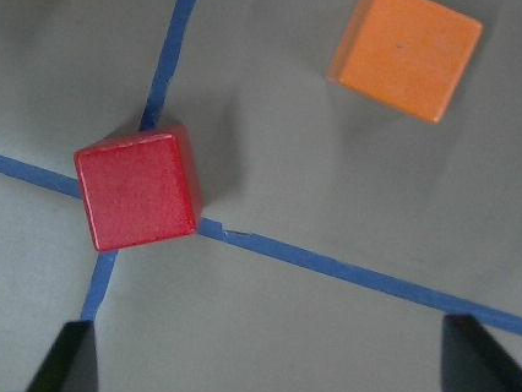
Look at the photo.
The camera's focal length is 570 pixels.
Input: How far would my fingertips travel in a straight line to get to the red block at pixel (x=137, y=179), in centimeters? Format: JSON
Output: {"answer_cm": 12}
